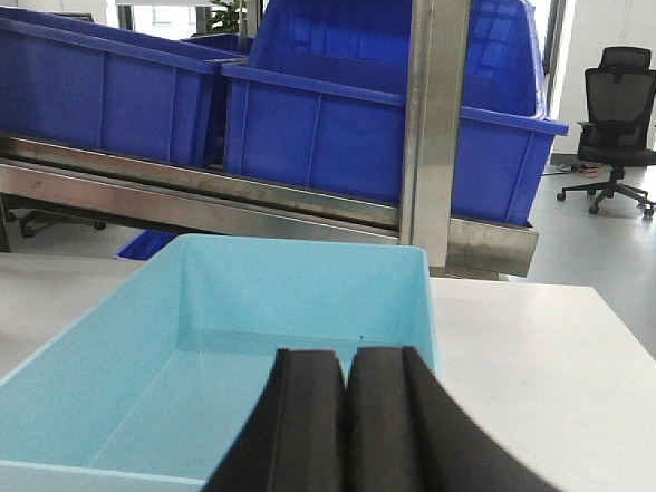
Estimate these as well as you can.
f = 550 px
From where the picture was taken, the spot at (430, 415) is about 8.6 centimetres away.
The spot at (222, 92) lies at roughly 80.7 centimetres from the camera.
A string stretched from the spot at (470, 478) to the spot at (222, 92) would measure 79.8 centimetres.
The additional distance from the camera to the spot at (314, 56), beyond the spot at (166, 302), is 42.6 centimetres.
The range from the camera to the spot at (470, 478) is 7.0 centimetres.
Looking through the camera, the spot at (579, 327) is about 60.2 centimetres away.
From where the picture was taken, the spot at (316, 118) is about 73.3 centimetres away.
